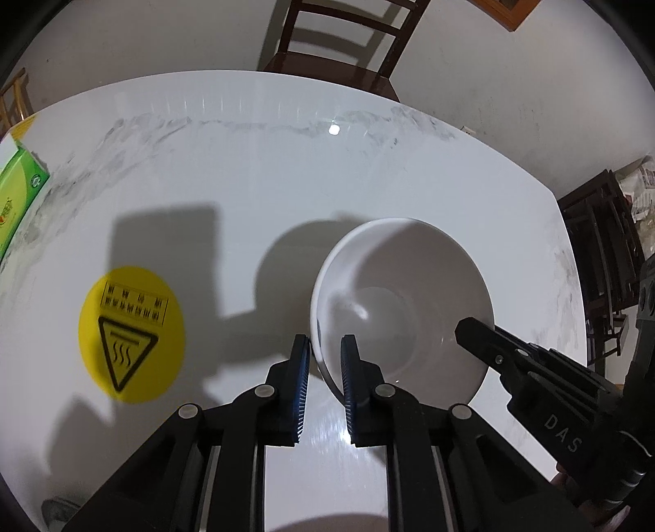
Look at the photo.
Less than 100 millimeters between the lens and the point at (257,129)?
no
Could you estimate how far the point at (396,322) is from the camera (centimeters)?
It's 17.1 centimeters away.
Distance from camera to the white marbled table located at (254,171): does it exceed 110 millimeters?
yes
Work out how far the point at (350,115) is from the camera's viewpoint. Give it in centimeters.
It's 24.4 centimeters away.
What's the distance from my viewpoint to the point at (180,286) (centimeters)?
Its depth is about 15.2 centimeters.
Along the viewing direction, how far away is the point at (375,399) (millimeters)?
Roughly 74 millimeters from the viewpoint.
